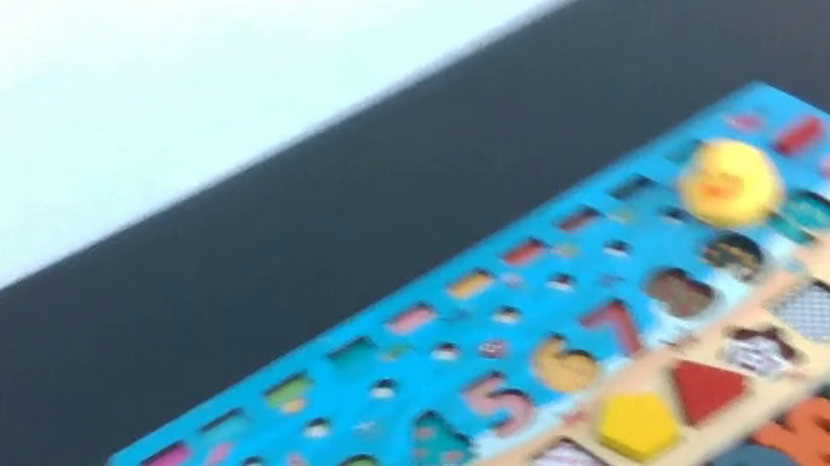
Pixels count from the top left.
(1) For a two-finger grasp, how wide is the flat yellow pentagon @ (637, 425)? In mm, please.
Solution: 36
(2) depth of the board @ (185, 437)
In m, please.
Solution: 0.526
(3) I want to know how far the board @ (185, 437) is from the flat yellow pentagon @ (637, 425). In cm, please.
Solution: 22.3
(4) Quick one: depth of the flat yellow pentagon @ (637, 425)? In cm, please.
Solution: 47.2
